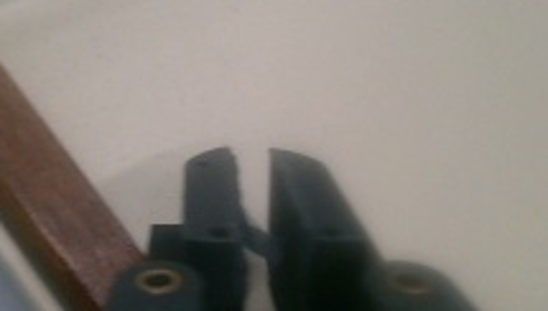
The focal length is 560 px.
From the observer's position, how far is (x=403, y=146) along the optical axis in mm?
150

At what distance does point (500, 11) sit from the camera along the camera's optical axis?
7.91 inches

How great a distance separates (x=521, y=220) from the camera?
0.155 m

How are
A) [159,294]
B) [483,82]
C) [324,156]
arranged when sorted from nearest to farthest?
[159,294]
[324,156]
[483,82]

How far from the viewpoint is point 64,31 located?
0.125 m

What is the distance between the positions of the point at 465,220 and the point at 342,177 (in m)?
0.034

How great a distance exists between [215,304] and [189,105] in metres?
0.062

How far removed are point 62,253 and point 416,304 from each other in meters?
0.055

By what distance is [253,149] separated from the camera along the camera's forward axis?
130 mm

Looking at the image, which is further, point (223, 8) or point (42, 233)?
point (223, 8)

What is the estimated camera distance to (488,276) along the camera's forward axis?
14.0 cm

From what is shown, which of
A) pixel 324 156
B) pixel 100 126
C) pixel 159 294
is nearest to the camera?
pixel 159 294

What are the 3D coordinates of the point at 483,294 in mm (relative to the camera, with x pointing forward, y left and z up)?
(137, -49, -33)

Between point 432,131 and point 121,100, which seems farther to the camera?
point 432,131

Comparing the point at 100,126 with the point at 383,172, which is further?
the point at 383,172

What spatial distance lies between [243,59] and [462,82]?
2.76 inches

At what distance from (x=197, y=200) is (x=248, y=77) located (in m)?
0.060

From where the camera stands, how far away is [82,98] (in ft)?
0.388

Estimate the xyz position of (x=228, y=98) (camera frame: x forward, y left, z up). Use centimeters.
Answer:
(13.4, 1.1, 1.4)

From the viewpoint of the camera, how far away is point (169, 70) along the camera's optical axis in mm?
131

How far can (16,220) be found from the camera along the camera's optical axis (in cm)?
8.9

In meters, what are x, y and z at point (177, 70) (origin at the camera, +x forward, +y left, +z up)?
(0.132, 0.024, 0.020)

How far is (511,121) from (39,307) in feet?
0.470
